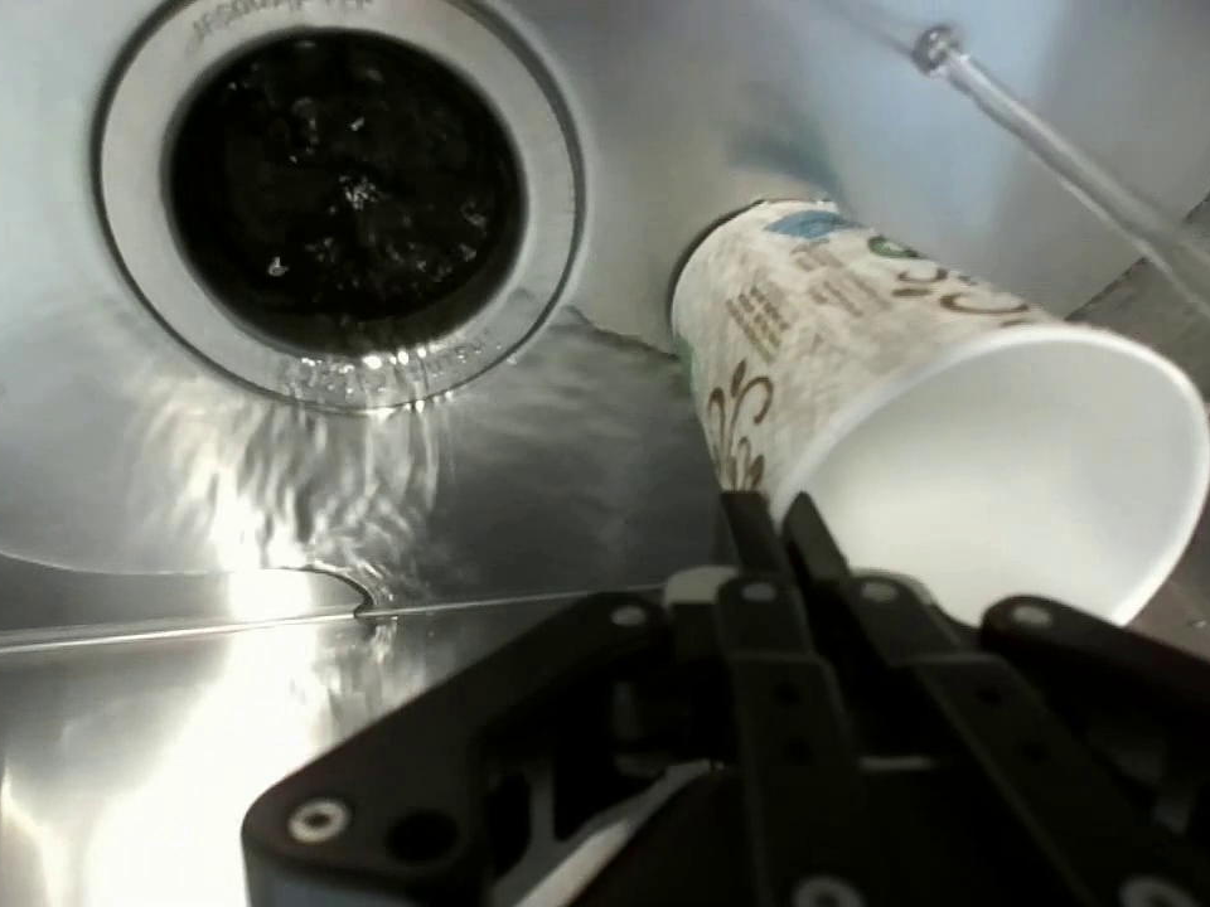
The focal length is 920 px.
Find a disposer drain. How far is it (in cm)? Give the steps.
Pixel: (338, 161)
Edges: (105, 208), (577, 201)
Apparent span = √((577 - 105)² + (208 - 201)²) = 472 px
Actual span ≈ 11.6 cm
Depth = focal length · actual span / apparent span = 920 · 11.6 / 472 = 22.6 cm
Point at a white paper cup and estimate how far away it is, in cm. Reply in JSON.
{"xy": [987, 432], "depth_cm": 19.3}
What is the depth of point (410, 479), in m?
0.287
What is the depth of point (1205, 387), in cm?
31.6
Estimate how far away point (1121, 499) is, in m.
0.176
